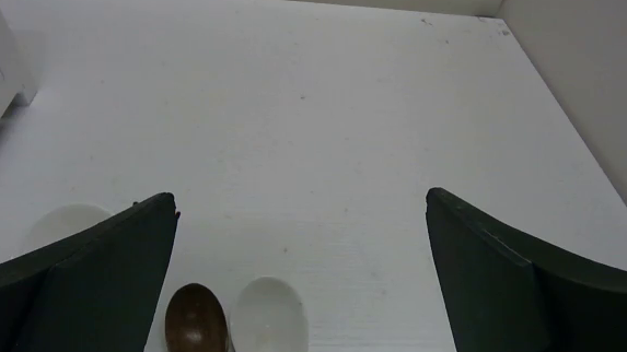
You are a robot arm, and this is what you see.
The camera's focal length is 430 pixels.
Q: In this view, is the white spoon @ 268,329 located to the right of the fingertips?
A: No.
Q: Right or left — which way should the gripper go to back away from the brown spoon @ 196,321?
A: Right.
